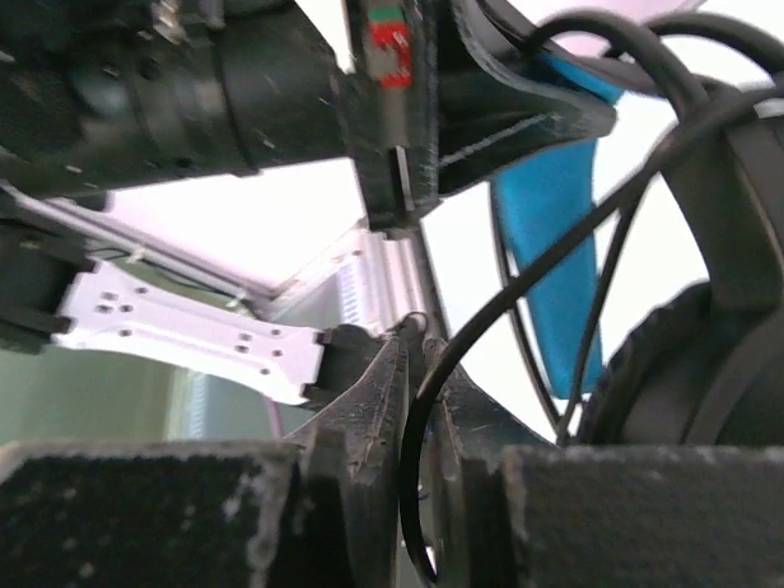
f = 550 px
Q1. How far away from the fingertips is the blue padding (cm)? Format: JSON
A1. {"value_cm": 10.6}

